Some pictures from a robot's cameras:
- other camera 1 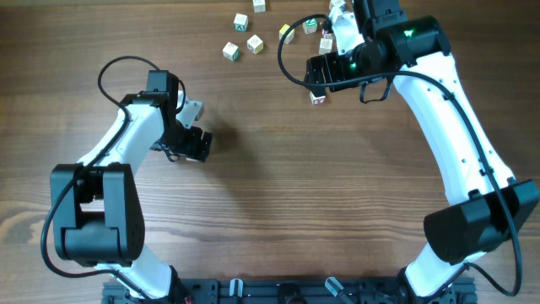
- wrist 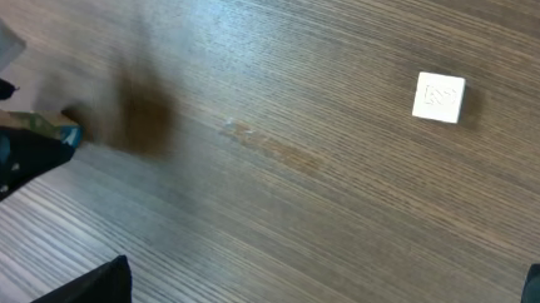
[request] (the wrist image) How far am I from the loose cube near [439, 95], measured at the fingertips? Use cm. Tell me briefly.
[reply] Around 20.5 centimeters, I'd say.
